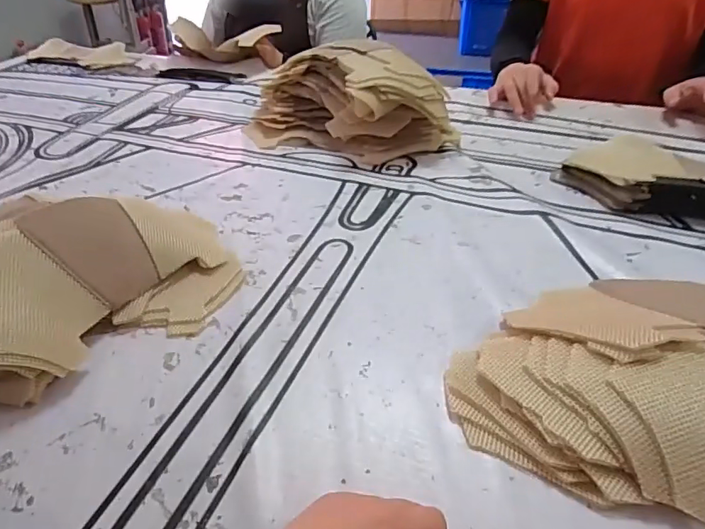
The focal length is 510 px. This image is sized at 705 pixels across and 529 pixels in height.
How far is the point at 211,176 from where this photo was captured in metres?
0.763

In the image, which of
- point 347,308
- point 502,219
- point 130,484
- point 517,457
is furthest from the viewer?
point 502,219

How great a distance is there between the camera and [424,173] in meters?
0.783

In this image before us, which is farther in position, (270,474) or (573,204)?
(573,204)

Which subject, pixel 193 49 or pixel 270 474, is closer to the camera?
pixel 270 474

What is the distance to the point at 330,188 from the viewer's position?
74.0 centimetres

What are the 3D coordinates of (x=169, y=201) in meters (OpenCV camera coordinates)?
(-0.264, -0.090, 0.700)

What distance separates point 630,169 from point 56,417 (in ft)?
2.368

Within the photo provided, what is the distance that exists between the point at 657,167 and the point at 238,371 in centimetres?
59.0

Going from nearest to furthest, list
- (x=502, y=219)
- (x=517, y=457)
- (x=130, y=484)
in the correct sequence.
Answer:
(x=130, y=484) → (x=517, y=457) → (x=502, y=219)

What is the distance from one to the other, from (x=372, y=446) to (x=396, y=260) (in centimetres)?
24.8

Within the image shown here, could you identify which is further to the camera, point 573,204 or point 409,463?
point 573,204

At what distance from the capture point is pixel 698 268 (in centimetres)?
61.4

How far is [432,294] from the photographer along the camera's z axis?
563 millimetres

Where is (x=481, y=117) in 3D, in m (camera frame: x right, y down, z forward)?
(0.228, -0.268, 0.973)

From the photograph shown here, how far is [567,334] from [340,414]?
0.207 metres

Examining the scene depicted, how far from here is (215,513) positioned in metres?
0.359

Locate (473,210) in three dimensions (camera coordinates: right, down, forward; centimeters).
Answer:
(15.3, -7.0, 69.4)

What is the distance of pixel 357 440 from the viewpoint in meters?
0.417

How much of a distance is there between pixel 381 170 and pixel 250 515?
0.551 m

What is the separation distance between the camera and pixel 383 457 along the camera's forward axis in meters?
0.405

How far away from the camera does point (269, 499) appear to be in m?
0.369

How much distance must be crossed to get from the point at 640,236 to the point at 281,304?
0.441 metres
